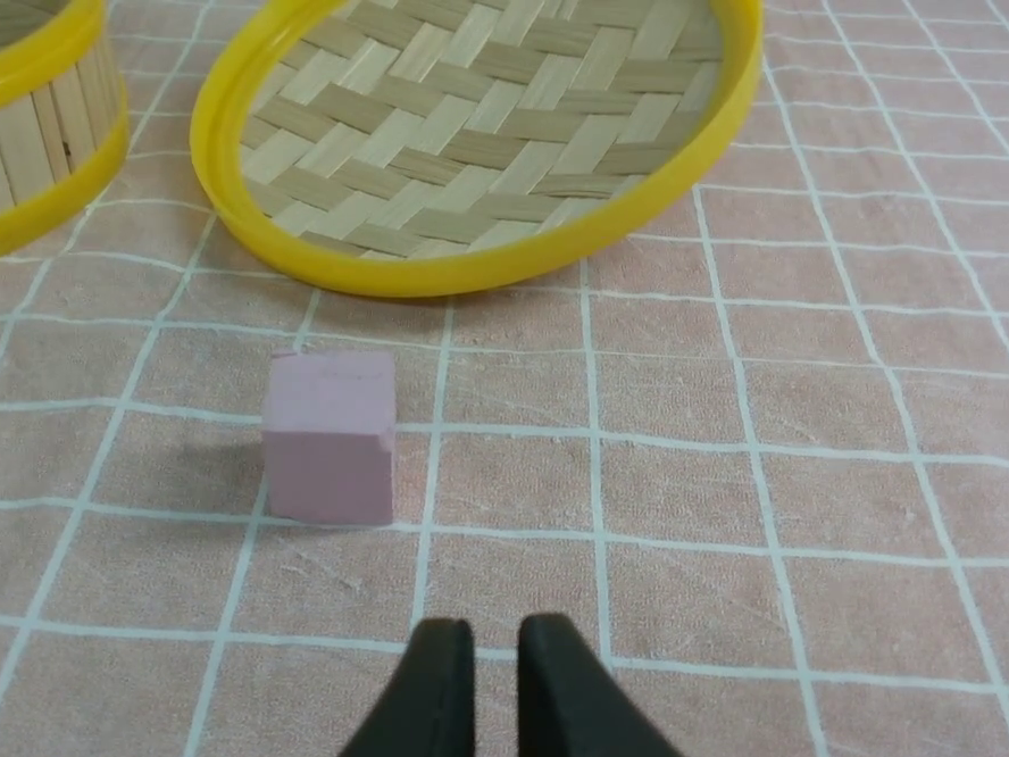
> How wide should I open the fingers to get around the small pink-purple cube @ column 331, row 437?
3.4 cm
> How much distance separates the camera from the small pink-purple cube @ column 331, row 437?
26.2 cm
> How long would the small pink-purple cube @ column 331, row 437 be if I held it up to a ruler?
4.7 cm
